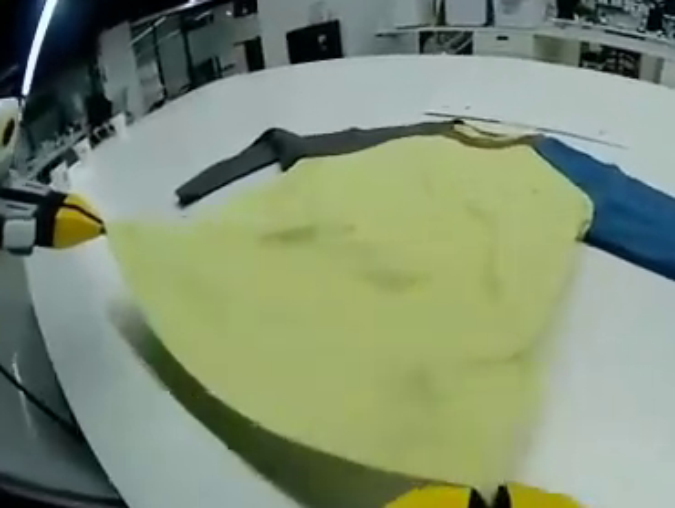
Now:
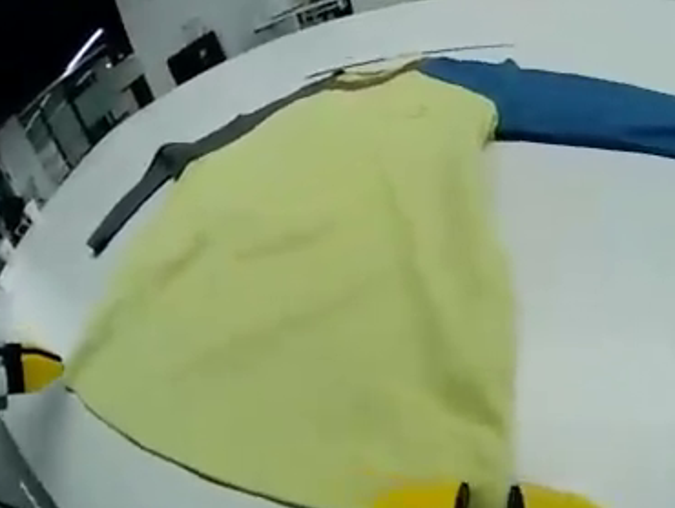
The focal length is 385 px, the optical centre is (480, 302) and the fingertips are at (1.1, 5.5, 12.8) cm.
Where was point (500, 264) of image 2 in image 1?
[553, 359]
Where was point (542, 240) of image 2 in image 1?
[600, 349]
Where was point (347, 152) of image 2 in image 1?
[455, 211]
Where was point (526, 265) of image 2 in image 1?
[581, 367]
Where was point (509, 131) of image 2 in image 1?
[597, 237]
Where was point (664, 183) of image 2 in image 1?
out of view
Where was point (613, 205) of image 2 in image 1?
[666, 336]
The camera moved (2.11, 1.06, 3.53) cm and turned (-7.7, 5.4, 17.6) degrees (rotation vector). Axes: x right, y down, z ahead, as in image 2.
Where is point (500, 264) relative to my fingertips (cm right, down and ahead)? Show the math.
Match in image 1: (553, 359)
Lens distortion: small
Without the rotation = (553, 359) rotated by (7.7, -5.4, -17.6) degrees = (522, 289)
Shift in y = 289 − 264 = 25 px
Pixels from centre = 289 − 302 = -13 px
Depth = (focal length × move down − pixels from centre × move ahead) / shift = (385 × 1.06 − (-13) × 3.53) / 25 = (408.1 − (-45.89)) / 25 = 453.99 / 25 = 18.2 cm
Right of the camera = (x − centre x) × depth / focal length = (500 − 480) × 18.2 / 385 = 0.9 cm
Down from the camera = (y − centre y) × depth / focal length = (264 − 302) × 18.2 / 385 = -1.8 cm
Offset = (right, down, depth) − fingertips = (0.9, -1.8, 18.2) − (1.1, 5.5, 12.8) = (-0.2, -7.3, 5.4) cm
Is that point where the fingertips would close? no
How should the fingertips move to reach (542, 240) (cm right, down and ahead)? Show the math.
Match in image 1: (600, 349)
Lens distortion: too large to triangulate
Estimated depth ≈ 18.6 cm
Right of the camera = (x − centre x) × depth / focal length = (542 − 480) × 18.6 / 385 = 3.0 cm
Down from the camera = (y − centre y) × depth / focal length = (240 − 302) × 18.6 / 385 = -3.0 cm
Offset = (right, down, depth) − fingertips = (3.0, -3.0, 18.6) − (1.1, 5.5, 12.8) = (1.9, -8.5, 5.8) cm
Is that point where the fingertips would close? no
